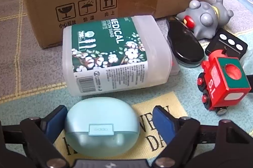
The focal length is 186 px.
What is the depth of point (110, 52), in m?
0.136
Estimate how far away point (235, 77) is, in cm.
12.8
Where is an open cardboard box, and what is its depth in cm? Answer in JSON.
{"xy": [113, 3], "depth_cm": 19.9}
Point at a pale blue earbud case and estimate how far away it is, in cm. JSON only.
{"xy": [102, 130], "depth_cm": 12.2}
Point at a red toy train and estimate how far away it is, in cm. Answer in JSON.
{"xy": [223, 78], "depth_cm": 12.7}
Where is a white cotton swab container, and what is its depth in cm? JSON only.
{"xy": [115, 55], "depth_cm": 13.4}
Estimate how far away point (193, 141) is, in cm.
7.5
